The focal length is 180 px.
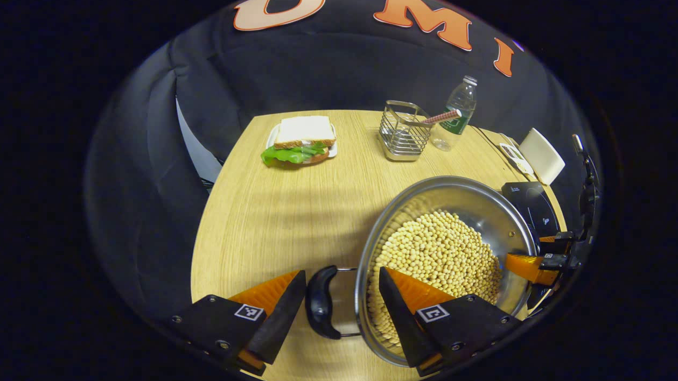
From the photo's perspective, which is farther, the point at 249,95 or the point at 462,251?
the point at 249,95

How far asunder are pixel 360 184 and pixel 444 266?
179mm

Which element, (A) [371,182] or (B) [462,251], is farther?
(A) [371,182]

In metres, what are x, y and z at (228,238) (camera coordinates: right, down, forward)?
(-0.154, 0.074, 0.194)

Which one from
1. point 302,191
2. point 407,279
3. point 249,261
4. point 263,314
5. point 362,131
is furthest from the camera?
point 362,131

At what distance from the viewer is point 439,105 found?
427 millimetres

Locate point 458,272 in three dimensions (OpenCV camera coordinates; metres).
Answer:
(0.154, 0.118, 0.158)

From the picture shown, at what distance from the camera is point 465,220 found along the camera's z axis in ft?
0.663

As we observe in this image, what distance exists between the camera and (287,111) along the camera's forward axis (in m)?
0.435

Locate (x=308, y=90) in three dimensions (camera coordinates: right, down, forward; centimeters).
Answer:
(-8.2, -30.3, 38.3)

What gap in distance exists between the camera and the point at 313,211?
22.8 centimetres

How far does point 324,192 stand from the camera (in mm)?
248

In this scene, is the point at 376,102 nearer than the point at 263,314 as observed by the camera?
No

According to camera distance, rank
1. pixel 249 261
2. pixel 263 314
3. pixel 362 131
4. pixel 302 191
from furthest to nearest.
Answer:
pixel 362 131 → pixel 302 191 → pixel 249 261 → pixel 263 314

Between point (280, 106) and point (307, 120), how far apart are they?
20.6 cm

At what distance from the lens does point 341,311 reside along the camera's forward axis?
14.4 cm

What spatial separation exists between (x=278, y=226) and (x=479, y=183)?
0.900ft

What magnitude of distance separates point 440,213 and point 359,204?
0.388 ft

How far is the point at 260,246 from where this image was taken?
19.1cm

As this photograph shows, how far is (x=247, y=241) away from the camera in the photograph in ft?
0.636

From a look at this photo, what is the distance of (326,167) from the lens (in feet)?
0.923

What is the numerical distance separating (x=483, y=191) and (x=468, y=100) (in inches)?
8.62

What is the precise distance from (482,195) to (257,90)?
549mm
